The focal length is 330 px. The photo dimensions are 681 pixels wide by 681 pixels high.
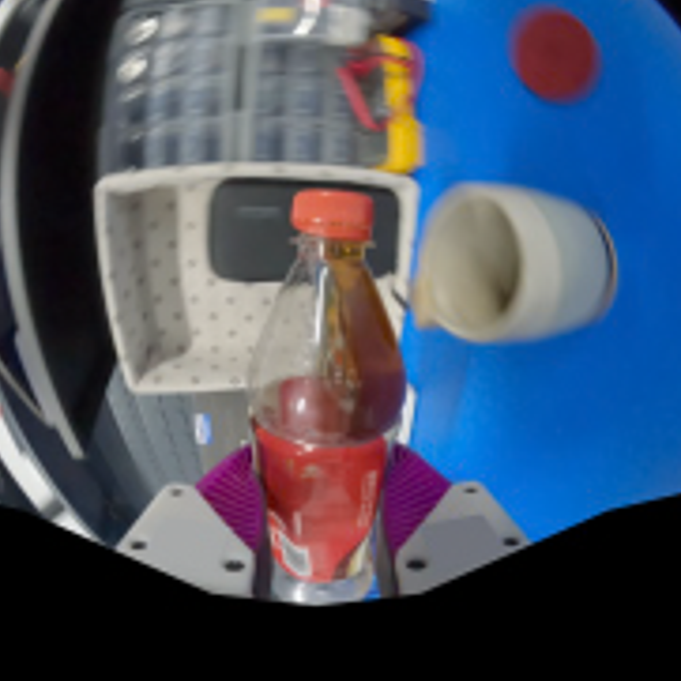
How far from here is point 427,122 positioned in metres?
0.29

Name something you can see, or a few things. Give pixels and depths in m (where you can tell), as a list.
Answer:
- pale perforated basket (190,276): 0.373 m
- white cup (517,261)
- bright blue counter (592,378): 0.170 m

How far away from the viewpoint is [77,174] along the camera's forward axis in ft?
1.01

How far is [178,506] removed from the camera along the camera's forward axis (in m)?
0.08

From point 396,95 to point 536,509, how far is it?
424 mm

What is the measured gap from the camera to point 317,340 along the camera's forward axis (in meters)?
0.09

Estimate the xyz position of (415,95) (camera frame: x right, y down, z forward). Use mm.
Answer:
(94, -280, 297)

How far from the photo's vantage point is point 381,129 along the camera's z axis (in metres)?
0.31

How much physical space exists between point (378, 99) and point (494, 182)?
0.18 m

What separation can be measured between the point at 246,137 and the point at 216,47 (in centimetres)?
14.2

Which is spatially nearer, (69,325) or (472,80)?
(472,80)

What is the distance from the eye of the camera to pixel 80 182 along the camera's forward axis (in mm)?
328

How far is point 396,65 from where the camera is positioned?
10.24 inches

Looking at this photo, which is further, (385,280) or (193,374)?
(385,280)

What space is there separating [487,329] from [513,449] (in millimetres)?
167

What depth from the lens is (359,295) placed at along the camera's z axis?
9.3 centimetres

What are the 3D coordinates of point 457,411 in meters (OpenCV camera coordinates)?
(0.123, 0.077, 0.325)

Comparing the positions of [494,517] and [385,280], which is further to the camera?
[385,280]
